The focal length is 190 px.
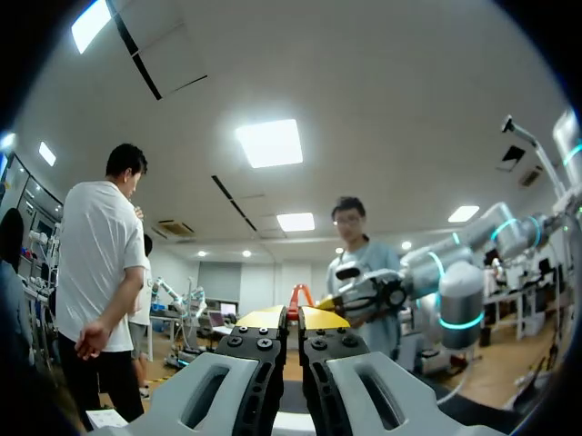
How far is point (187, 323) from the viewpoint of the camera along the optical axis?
2.181m

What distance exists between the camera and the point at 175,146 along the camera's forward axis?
175.6 cm

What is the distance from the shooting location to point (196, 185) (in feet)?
7.967

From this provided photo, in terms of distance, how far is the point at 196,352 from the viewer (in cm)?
191.5

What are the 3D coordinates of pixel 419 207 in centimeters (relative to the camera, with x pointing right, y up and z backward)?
(221.7, 29.3, -291.5)

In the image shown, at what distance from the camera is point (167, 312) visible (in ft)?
7.836

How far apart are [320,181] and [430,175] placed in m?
1.602

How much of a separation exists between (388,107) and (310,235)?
2.957 metres

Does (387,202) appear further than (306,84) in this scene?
Yes

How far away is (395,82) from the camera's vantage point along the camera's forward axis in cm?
113.1

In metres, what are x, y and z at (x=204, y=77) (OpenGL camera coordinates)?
(-0.746, 1.203, -1.107)

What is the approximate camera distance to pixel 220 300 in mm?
5095

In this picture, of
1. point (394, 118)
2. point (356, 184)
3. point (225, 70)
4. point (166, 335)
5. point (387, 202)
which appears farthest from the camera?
point (166, 335)

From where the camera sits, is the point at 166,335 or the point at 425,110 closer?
the point at 425,110

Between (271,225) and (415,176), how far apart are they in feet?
8.529

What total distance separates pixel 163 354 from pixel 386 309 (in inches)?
140.96

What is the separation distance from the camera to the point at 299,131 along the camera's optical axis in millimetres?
1730
